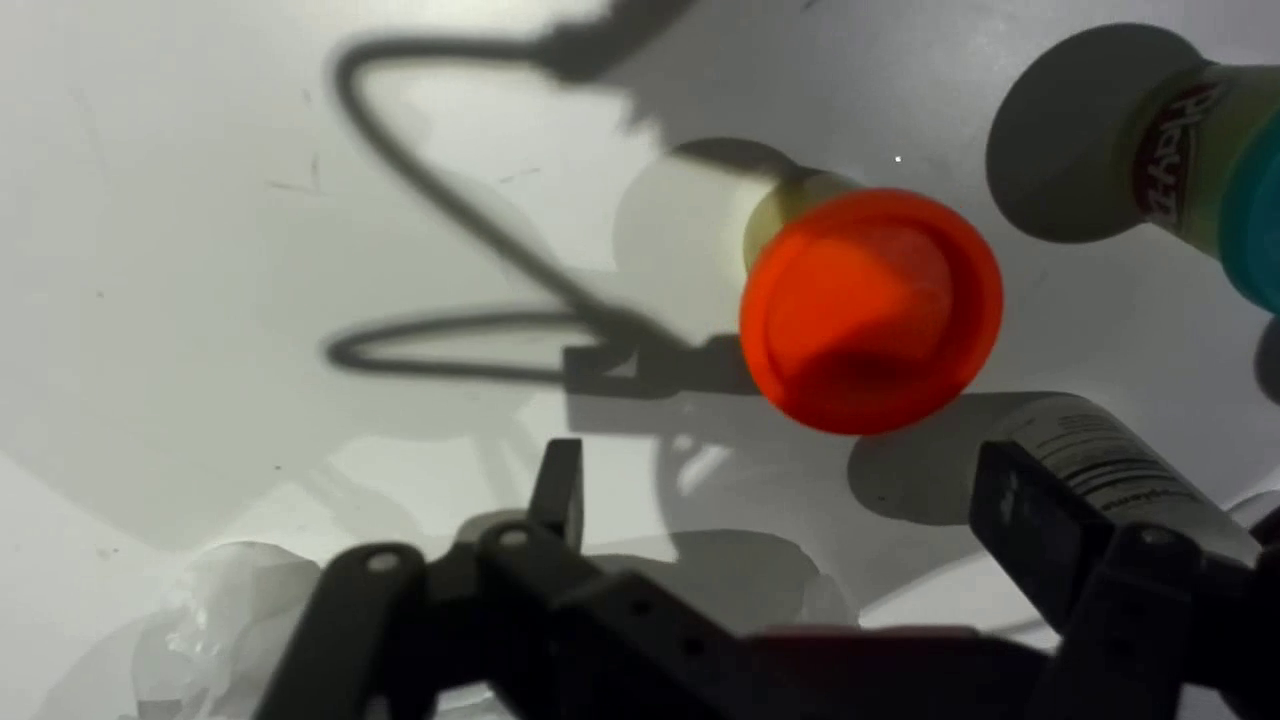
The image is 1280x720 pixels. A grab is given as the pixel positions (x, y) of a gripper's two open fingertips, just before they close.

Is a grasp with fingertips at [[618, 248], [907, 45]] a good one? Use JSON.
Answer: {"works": false, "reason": "slips"}

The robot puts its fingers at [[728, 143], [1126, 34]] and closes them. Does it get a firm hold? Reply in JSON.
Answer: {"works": false, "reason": "slips"}

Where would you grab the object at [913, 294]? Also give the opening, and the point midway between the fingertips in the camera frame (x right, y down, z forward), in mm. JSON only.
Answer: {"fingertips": [[711, 363], [984, 182]], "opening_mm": 78, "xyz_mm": [49, -21, 182]}

